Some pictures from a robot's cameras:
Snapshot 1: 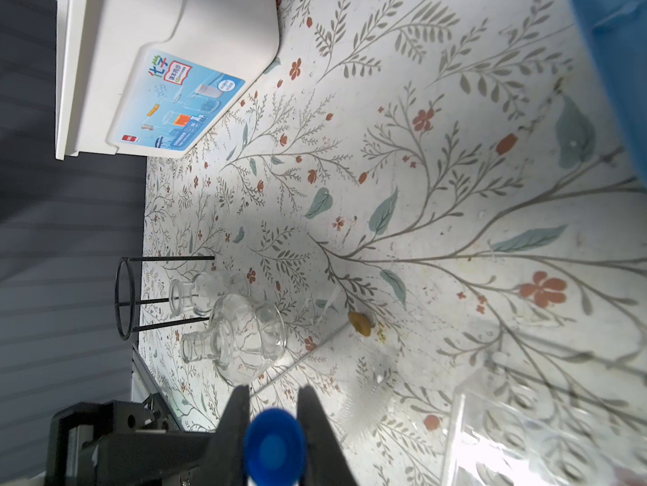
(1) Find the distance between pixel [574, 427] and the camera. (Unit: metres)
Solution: 0.147
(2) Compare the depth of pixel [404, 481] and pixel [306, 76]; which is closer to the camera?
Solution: pixel [404, 481]
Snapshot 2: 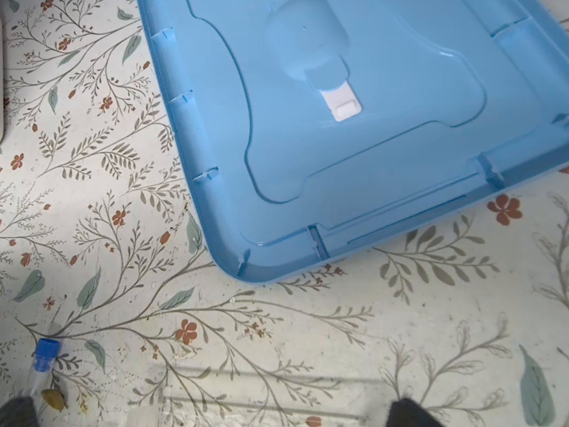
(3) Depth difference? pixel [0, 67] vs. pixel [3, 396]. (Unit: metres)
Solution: 0.102
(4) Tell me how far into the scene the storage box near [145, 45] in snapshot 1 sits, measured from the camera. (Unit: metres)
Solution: 0.217
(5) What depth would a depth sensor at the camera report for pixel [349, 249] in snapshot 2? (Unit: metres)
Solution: 0.235
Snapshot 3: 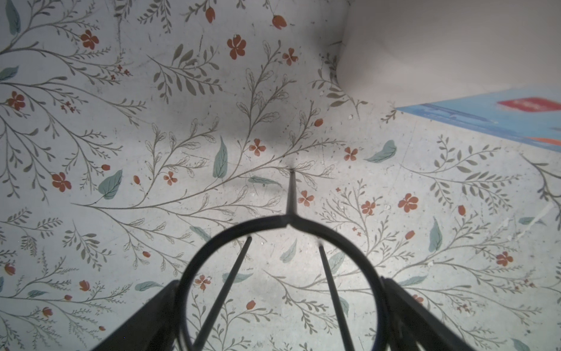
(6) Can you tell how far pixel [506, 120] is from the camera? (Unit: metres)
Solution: 0.103
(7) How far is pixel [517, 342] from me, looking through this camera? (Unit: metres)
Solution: 0.199
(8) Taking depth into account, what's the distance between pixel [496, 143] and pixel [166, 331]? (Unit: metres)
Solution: 0.262
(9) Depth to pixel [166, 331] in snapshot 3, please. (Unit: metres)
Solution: 0.082
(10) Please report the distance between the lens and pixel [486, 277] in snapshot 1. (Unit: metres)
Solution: 0.169
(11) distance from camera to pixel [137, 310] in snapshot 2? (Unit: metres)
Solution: 0.252
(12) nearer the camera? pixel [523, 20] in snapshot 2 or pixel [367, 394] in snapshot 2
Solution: pixel [367, 394] in snapshot 2
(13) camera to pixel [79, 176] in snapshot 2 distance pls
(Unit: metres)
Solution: 0.296
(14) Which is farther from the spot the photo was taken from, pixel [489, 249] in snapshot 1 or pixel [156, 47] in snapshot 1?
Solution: pixel [156, 47] in snapshot 1
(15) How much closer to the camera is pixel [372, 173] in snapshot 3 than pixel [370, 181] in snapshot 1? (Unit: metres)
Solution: 0.036
